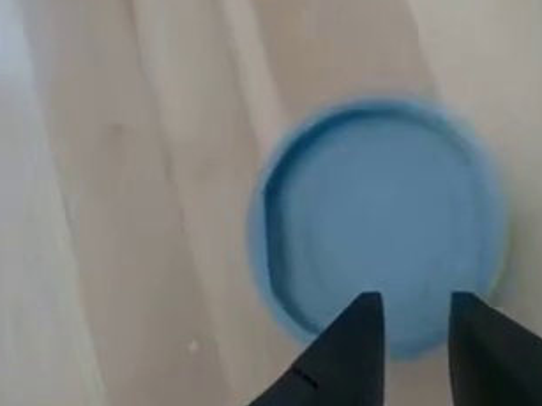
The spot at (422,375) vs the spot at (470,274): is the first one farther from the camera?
yes

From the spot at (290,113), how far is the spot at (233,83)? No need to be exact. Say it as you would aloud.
twenty-five millimetres

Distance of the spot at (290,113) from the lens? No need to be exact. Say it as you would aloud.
one hundred eighty-six millimetres

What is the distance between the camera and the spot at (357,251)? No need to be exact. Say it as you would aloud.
one hundred forty millimetres

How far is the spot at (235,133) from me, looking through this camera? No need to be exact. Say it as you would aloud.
one hundred ninety-five millimetres

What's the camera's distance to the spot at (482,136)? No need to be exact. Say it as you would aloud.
one hundred fifty-six millimetres

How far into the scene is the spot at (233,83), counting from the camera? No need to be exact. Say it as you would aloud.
one hundred ninety-eight millimetres

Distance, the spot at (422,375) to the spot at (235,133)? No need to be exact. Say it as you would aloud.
ninety-eight millimetres

